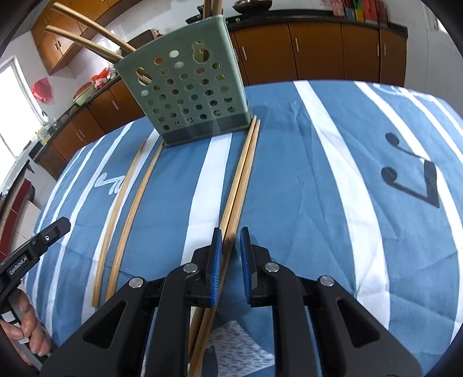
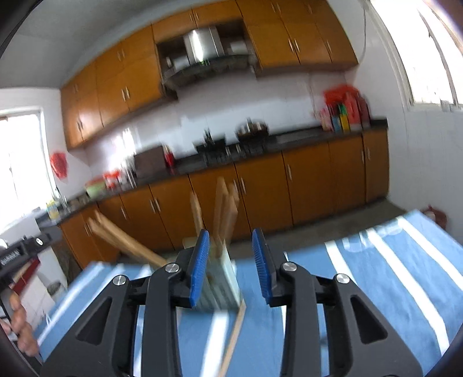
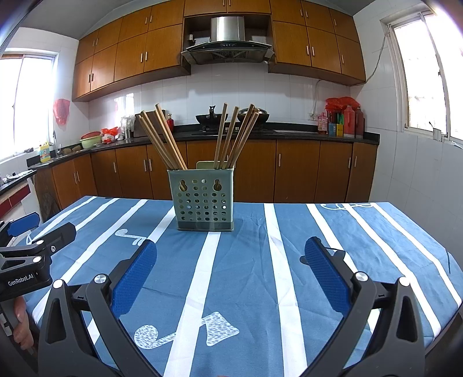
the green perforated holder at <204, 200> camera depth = 37 centimetres.
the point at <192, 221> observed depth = 39 centimetres.
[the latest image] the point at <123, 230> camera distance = 38 centimetres.
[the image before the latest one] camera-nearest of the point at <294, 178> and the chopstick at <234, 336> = The chopstick at <234, 336>.
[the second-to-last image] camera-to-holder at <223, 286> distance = 27 centimetres.
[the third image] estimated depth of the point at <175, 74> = 164 centimetres.
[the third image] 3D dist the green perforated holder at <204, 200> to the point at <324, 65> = 191 centimetres.
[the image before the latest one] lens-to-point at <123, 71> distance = 132 centimetres.
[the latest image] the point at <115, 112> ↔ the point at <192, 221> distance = 235 centimetres.
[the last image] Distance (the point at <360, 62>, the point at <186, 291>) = 246 centimetres.
